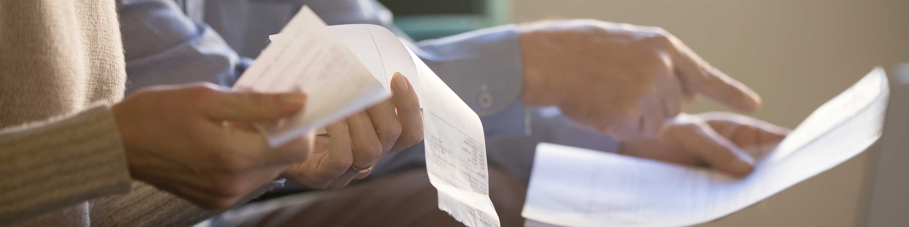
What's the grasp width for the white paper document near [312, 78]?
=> It's about 3.2 inches across.
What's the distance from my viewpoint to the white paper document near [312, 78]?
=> It's about 17.5 inches away.
